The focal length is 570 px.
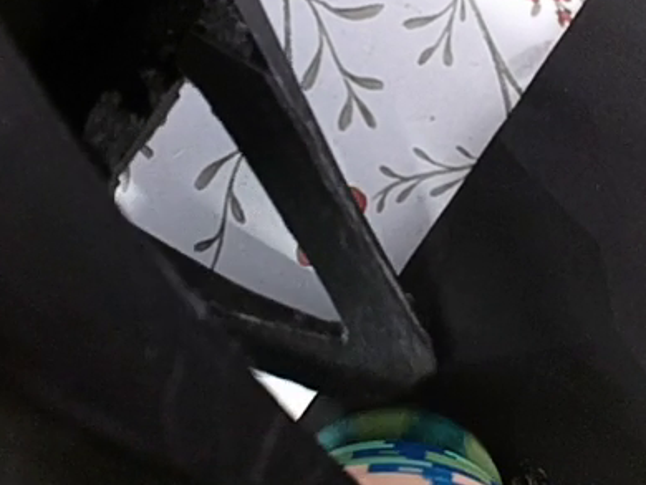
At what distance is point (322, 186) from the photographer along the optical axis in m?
0.080

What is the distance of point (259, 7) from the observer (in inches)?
3.23

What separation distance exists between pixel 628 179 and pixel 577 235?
0.59 inches

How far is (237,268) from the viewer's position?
0.367 ft

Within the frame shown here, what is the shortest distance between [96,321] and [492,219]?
8.4 centimetres

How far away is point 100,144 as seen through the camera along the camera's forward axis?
81 millimetres

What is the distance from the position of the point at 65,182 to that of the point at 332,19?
0.324 ft

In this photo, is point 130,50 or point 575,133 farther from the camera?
point 575,133

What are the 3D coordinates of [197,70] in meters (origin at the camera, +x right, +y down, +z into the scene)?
(-0.018, -0.024, 0.075)

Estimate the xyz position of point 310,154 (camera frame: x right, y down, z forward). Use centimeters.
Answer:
(-0.2, -1.2, 7.9)

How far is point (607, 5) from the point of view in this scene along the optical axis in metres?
0.097

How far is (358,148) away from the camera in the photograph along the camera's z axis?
11.0cm

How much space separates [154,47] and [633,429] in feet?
0.335

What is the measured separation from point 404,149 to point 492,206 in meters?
0.021

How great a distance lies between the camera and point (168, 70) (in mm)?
76

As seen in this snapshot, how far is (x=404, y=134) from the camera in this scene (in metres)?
0.108

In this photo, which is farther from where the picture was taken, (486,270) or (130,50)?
(486,270)

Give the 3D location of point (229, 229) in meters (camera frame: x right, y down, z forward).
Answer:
(-0.019, -0.003, 0.113)

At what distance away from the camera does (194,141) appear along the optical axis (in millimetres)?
118

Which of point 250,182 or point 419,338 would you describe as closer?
point 419,338
